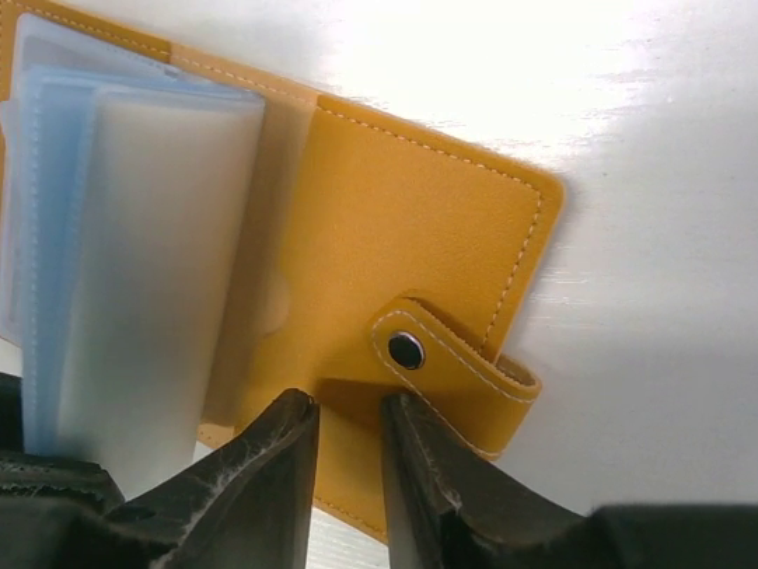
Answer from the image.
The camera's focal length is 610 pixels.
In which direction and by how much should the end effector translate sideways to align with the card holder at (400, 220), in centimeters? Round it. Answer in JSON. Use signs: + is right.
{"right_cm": 1}

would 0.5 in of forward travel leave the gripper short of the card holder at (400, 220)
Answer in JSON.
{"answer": true}

